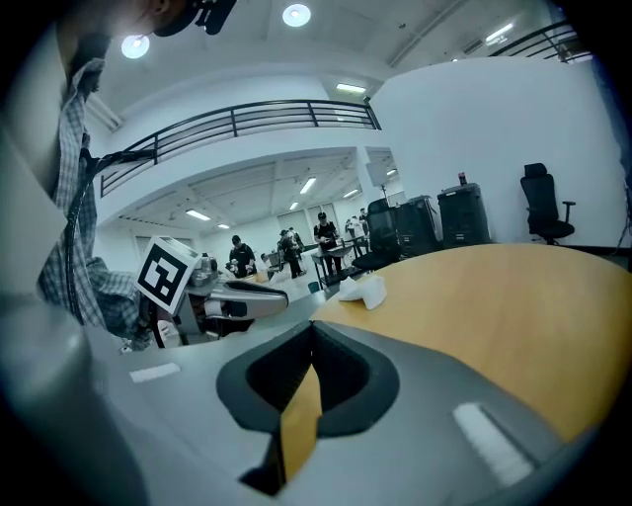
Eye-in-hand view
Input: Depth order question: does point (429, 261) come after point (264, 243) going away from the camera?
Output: no
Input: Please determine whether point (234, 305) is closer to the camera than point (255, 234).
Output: yes
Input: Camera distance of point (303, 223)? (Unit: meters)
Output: 4.23 metres
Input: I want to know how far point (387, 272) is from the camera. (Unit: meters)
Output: 0.57 metres
